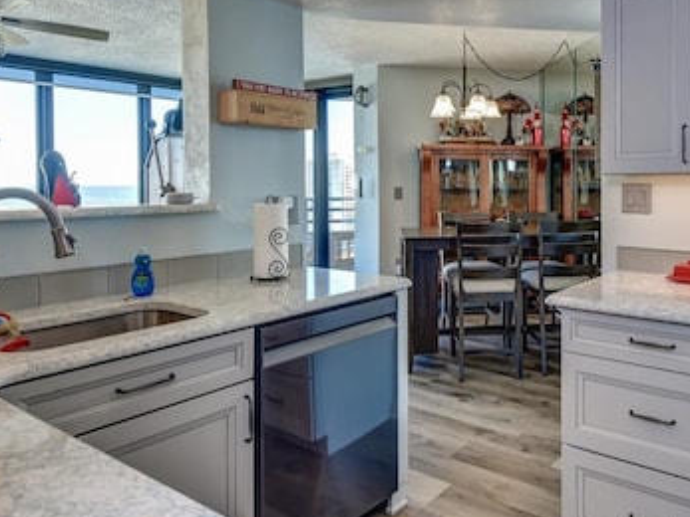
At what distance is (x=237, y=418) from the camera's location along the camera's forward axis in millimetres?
1813

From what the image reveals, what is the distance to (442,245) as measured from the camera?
4.01 m

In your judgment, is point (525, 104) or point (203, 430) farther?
point (525, 104)

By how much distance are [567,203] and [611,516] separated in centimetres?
382

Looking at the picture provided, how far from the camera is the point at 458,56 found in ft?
16.5

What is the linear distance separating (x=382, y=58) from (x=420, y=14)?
2.25m

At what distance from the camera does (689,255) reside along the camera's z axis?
7.27 feet

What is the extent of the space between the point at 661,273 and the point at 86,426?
2.07 meters

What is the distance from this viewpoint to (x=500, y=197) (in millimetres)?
5323

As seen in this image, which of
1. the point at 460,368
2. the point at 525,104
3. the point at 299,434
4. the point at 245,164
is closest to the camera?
the point at 299,434

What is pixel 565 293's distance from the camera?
1958mm

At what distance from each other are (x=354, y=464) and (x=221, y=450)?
56 centimetres

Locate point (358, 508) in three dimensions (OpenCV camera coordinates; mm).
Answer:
(70, 881, 2202)

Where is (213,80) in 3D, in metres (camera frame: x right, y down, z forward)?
(-0.54, -0.77, 2.60)

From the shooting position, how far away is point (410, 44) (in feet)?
15.2

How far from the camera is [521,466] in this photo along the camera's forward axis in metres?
2.63

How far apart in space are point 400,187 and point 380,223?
0.40 m

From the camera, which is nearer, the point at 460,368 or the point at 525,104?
the point at 460,368

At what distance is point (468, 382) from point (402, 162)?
2.54 meters

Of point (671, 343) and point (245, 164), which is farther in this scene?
point (245, 164)

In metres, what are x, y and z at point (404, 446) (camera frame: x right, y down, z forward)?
(0.25, 0.73, 2.37)

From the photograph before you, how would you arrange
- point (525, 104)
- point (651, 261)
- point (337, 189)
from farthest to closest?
point (337, 189)
point (525, 104)
point (651, 261)

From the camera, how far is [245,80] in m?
2.68
